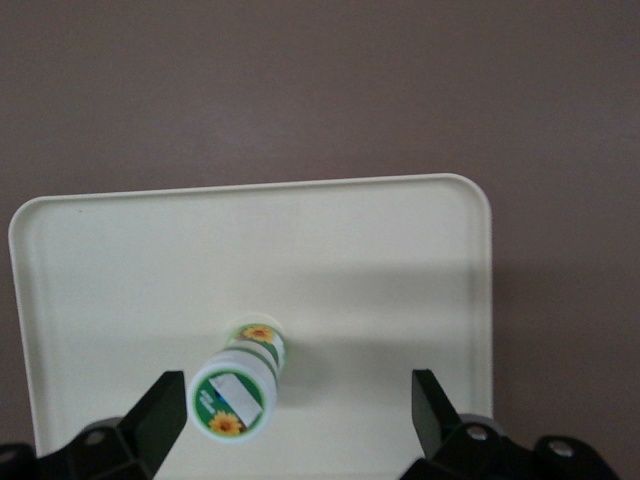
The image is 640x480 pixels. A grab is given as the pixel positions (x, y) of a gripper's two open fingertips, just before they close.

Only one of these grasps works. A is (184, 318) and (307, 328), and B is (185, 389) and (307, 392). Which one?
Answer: B

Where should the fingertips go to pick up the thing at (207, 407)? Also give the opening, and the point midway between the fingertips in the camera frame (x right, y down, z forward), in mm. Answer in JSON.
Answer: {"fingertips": [[193, 355], [289, 407]], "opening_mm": 74, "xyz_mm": [-57, 96, 262]}

